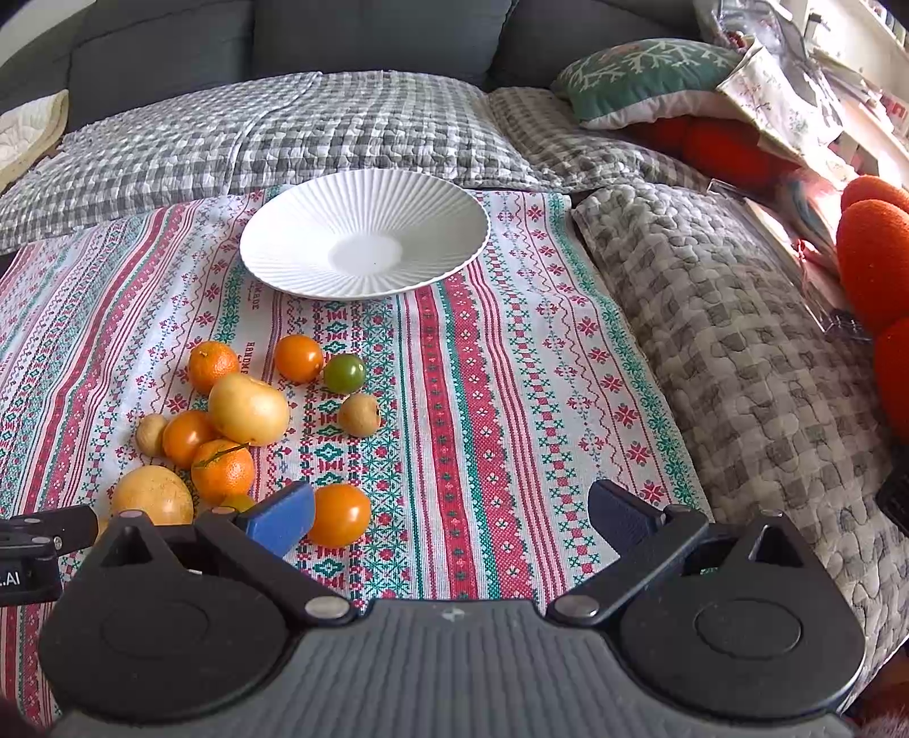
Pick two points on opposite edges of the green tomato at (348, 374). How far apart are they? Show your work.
Actual size ≈ 2.7 cm
Opposite edges: (323, 374), (365, 374)
Size in pixels = 365 - 323 = 42 px
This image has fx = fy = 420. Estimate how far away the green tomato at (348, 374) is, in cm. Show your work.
Distance from the camera = focal length * actual size / size in pixels = 420 * 2.7 / 42 = 27.0 cm
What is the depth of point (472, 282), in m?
0.348
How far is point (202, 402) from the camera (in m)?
0.254
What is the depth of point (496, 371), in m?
0.287
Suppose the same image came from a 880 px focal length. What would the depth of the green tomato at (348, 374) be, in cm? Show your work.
Distance from the camera = focal length * actual size / size in pixels = 880 * 2.7 / 42 = 56.6 cm
